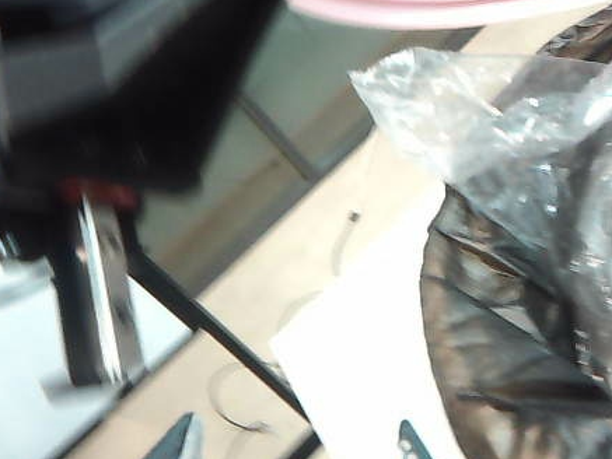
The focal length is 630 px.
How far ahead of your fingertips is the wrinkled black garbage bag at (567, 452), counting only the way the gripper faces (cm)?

Approximately 3.1 cm.

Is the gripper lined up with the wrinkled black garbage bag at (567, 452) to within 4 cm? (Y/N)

N

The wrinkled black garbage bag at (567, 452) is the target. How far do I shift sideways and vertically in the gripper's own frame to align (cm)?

Right by 5.7 cm / down by 4.7 cm.

